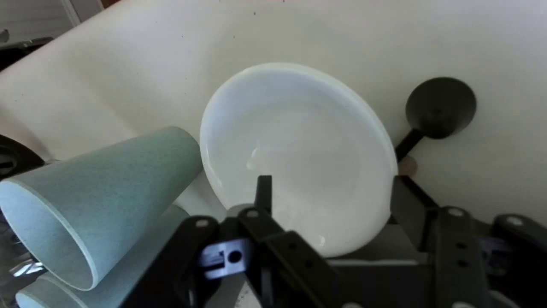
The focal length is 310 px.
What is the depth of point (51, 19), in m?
1.42
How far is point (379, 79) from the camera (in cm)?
18.6
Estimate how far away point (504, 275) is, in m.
0.12
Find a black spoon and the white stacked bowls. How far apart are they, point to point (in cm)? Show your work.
Black spoon: pixel (440, 107), depth: about 16.2 cm
White stacked bowls: pixel (295, 141), depth: about 21.2 cm
Offset across the image: about 7.3 cm
Depth offset = 21.2 - 16.2 = 5.0 cm
Distance = sqrt(offset across the image^2 + depth offset^2) = sqrt(7.3^2 + 5.0^2) = 8.8 cm
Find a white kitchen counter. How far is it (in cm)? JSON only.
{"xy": [141, 55], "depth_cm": 26.8}
